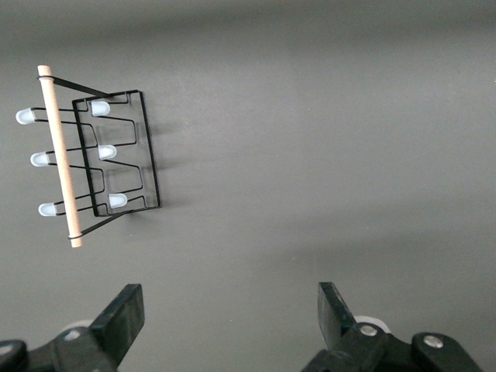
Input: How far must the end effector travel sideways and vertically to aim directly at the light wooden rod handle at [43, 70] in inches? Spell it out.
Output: left: ten inches, then up: eight inches
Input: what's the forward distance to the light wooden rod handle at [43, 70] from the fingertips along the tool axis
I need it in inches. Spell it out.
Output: ten inches
